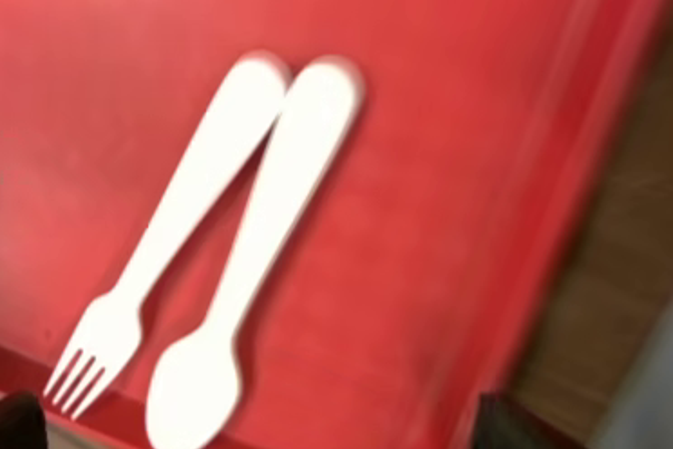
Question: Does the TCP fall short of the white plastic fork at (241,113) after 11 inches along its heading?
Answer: no

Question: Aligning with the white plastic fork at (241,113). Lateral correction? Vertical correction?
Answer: left by 0.3 inches, up by 0.6 inches

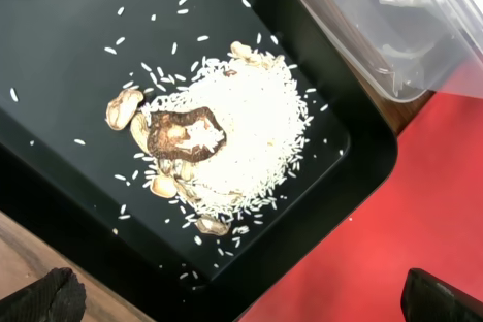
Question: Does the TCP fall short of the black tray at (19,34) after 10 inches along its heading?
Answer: no

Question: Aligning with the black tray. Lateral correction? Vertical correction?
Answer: left by 4.9 inches, up by 2.3 inches

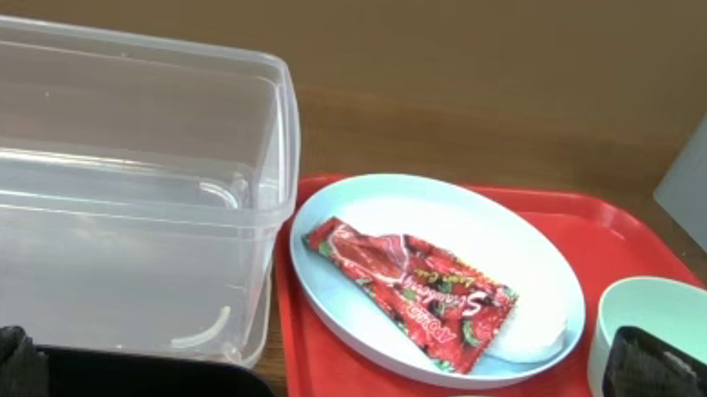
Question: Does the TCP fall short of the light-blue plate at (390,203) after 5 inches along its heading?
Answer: yes

